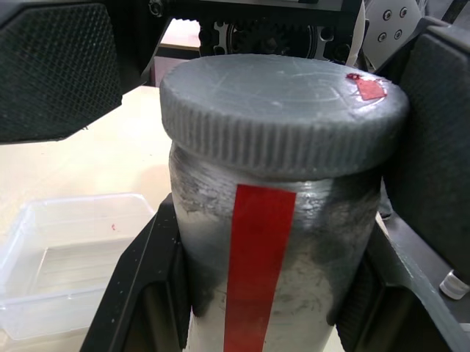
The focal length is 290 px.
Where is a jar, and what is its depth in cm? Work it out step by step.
Position in the image: (276, 271)
Endpoints: (174, 203), (377, 203)
Size in the image = 377 - 174 = 203 px
Real size: about 4.2 cm
Depth = focal length * real size / size in the image = 290 * 4.2 / 203 = 6.0 cm
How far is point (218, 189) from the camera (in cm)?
5.4
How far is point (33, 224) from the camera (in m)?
0.28
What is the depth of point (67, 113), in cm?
6.1
